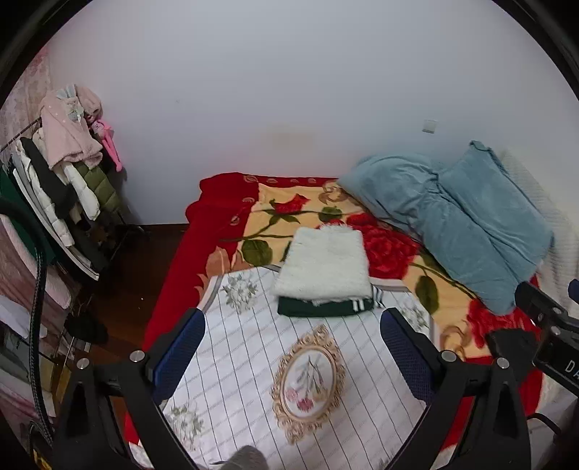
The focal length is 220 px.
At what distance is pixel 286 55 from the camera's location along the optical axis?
2.448ft

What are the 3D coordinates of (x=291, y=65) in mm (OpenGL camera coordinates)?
(1, 824, -786)

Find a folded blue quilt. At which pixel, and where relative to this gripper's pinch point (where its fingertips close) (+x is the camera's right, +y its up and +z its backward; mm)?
(452, 217), offset (667, 139, -601)

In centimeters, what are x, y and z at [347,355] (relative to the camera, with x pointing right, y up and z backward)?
(17.0, -33.7, -58.7)

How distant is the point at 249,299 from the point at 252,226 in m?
0.362

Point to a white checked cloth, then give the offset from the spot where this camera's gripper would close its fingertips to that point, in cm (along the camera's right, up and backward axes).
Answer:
(253, 362), offset (-11.1, -32.2, -45.6)

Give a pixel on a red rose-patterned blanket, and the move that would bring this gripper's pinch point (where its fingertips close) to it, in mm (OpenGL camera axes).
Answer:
[391, 250], offset (420, 5, -731)

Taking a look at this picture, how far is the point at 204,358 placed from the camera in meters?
0.581

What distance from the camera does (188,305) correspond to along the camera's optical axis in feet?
2.286

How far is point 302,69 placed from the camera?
0.798 m

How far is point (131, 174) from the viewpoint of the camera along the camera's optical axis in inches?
48.61

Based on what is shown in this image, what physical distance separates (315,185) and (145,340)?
109.7cm

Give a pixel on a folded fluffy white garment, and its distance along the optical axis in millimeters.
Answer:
(326,266), 646 millimeters

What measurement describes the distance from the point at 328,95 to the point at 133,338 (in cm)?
169.4

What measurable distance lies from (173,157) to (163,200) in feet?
1.292

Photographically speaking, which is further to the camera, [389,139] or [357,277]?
[389,139]

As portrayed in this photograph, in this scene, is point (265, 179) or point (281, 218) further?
point (265, 179)

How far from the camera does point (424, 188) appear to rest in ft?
2.548

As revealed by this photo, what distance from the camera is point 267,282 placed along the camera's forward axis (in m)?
0.778

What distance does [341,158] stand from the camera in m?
1.141

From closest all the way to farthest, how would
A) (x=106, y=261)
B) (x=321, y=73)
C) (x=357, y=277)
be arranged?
(x=357, y=277), (x=321, y=73), (x=106, y=261)

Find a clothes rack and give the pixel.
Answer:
[62,170]
